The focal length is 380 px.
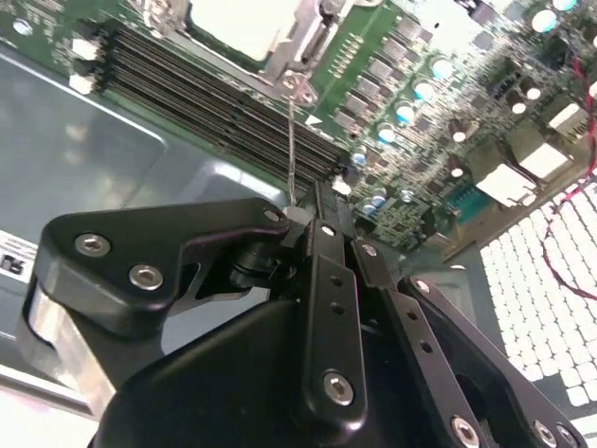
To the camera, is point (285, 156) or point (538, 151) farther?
point (285, 156)

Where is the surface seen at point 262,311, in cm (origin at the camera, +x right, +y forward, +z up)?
(-0.8, 8.2, -1.9)

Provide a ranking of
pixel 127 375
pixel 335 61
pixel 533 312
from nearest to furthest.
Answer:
pixel 127 375 < pixel 533 312 < pixel 335 61

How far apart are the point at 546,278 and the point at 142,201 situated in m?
0.192

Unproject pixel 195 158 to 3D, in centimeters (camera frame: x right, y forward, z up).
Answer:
(-6.2, 22.7, 4.0)

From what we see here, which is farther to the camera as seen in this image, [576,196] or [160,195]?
[160,195]

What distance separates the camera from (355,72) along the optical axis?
186 mm

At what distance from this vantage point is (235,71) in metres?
0.193

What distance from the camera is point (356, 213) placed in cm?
24.9

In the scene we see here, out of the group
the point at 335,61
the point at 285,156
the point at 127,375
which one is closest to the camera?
the point at 127,375

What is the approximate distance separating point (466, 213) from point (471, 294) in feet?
0.170

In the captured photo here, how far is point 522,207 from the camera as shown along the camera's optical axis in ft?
0.615

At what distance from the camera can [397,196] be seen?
235 mm

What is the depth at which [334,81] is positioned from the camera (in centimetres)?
19.1

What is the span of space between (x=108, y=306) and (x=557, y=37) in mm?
199

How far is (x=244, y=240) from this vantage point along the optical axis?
0.336 feet

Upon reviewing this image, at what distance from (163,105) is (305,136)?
0.084 metres

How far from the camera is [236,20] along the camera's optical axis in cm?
17.1

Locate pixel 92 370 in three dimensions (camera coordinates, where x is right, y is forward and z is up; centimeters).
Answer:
(-3.5, 6.3, -2.5)

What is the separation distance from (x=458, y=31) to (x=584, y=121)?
7.1cm

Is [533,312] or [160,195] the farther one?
[160,195]

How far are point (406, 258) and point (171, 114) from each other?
180 mm

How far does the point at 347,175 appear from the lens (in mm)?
207
